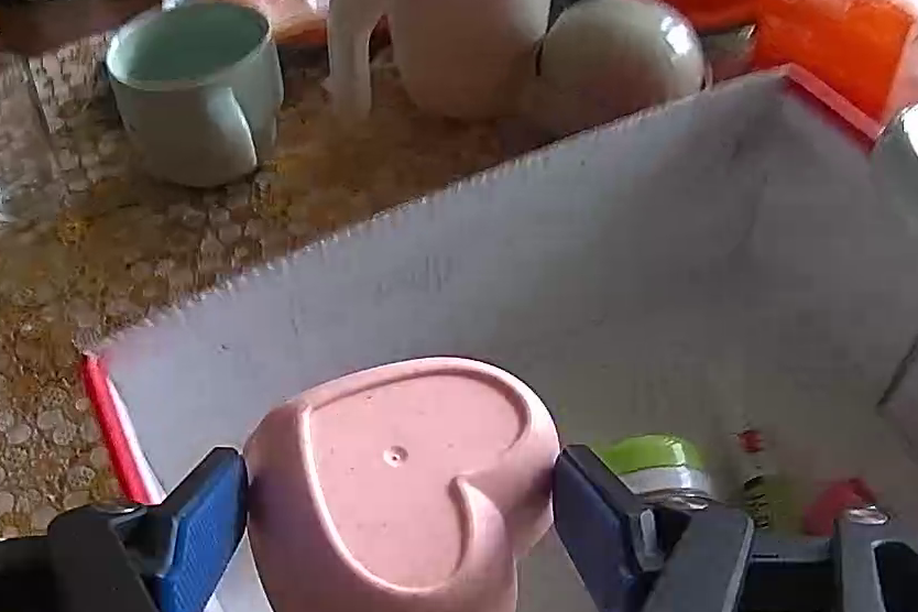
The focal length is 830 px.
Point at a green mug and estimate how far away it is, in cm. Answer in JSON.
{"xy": [194, 90], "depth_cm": 36.5}
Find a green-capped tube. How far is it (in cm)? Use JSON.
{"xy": [651, 459], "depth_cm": 25.1}
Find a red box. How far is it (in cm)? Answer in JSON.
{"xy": [629, 261], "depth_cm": 31.7}
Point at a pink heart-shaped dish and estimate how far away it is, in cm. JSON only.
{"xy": [408, 514], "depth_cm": 14.1}
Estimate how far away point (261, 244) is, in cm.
39.7
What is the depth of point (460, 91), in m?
0.438
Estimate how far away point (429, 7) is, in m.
0.397
